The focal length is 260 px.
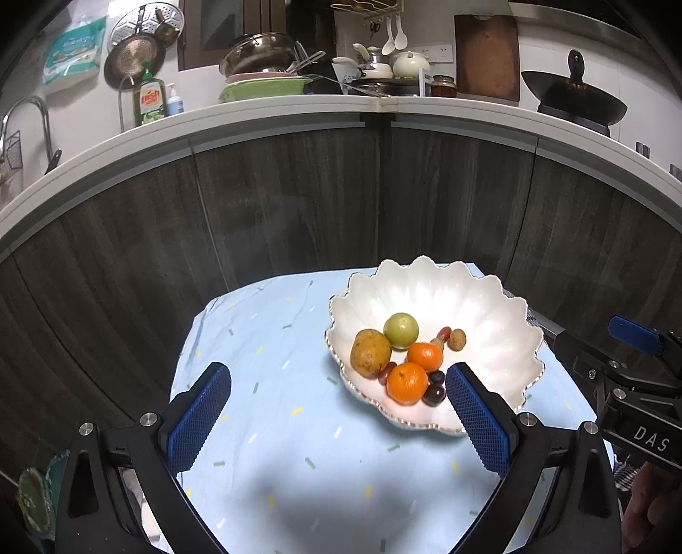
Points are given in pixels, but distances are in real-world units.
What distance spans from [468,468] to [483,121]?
0.54 m

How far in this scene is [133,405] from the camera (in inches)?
17.39

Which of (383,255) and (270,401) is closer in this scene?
(270,401)

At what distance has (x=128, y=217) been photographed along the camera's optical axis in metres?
0.32

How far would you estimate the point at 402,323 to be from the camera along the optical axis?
1.059 ft

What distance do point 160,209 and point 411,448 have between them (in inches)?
19.55

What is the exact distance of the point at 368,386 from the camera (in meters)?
0.28

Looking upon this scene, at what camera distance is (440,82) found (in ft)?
2.24

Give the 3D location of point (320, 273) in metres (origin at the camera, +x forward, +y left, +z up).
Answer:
(0.503, 0.034, 0.030)

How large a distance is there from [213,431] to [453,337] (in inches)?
12.84

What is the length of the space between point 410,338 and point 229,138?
1.413ft

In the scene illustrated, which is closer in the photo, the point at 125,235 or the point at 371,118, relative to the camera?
the point at 125,235

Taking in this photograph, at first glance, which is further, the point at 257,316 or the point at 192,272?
the point at 192,272

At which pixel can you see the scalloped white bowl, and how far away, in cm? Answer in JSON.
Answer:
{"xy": [503, 341], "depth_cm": 31.4}

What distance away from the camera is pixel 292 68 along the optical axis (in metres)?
0.61

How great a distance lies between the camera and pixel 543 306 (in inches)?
16.54

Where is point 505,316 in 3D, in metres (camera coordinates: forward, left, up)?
(0.326, -0.245, -0.040)

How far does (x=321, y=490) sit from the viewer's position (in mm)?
204
